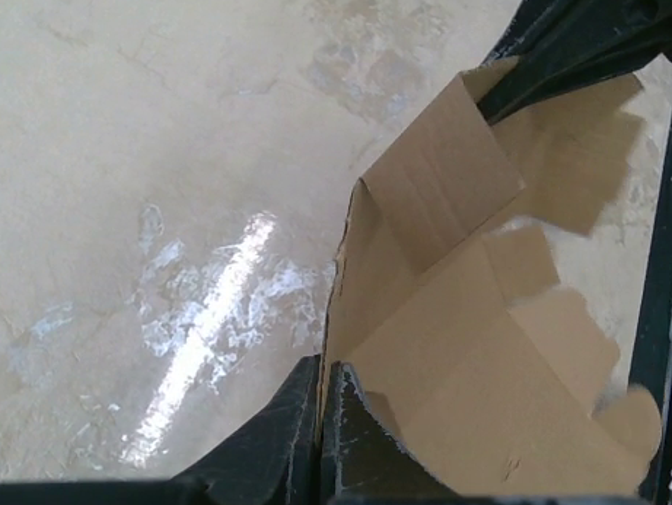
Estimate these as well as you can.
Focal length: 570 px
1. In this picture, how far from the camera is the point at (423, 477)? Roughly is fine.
0.08 metres
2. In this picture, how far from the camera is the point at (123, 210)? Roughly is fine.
0.34 metres
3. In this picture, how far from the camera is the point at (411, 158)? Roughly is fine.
0.18 metres
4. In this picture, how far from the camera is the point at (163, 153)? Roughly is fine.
0.36 metres
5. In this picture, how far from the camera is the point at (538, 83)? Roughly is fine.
0.19 metres
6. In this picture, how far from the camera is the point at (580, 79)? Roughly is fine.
0.20 metres
